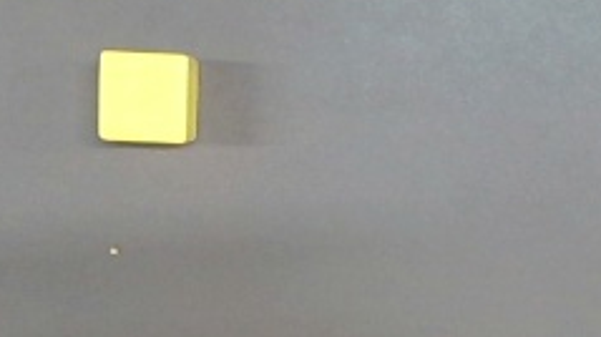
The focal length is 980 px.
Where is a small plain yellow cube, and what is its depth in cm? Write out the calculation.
Location: (147, 86)
Edge pixels: (99, 98), (197, 98)
Size in pixels = 197 - 99 = 98 px
Actual size ≈ 5.4 cm
Depth = focal length * actual size / size in pixels = 980 * 5.4 / 98 = 54.0 cm
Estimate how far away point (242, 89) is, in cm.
58.6
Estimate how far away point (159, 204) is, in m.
0.598
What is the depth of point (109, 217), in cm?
60.0
